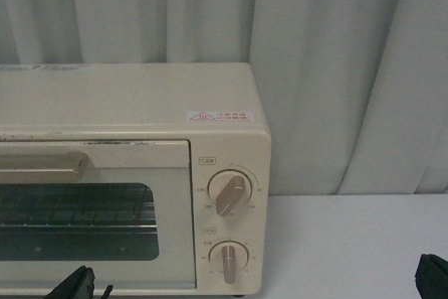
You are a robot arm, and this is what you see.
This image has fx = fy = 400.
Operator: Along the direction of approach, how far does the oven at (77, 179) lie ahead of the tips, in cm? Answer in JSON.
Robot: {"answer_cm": 17.6}
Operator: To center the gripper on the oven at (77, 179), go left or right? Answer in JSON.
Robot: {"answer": "left"}
